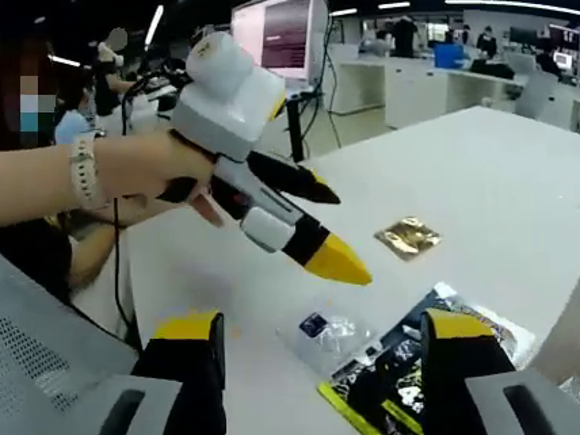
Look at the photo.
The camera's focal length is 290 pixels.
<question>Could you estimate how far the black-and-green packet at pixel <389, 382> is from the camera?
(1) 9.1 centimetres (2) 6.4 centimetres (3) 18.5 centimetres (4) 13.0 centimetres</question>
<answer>3</answer>
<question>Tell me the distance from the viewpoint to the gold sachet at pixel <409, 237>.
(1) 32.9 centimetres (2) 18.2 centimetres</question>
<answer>1</answer>
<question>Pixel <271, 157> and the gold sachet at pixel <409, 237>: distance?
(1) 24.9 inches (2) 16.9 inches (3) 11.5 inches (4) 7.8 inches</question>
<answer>4</answer>
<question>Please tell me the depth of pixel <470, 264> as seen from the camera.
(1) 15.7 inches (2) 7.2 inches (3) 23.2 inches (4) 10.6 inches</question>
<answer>4</answer>
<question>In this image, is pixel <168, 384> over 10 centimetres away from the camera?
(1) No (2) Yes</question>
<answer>1</answer>
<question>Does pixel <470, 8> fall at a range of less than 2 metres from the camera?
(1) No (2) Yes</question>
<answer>1</answer>
